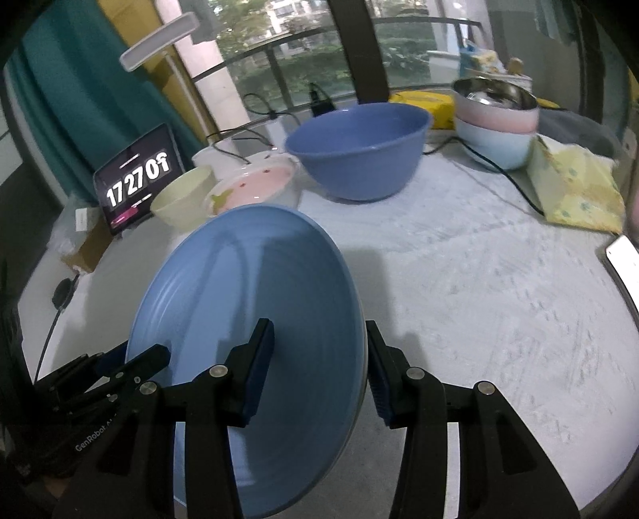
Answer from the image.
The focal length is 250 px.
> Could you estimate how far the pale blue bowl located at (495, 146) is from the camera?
about 7.7 inches
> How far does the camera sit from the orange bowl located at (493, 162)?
I don't see any orange bowl in this image.
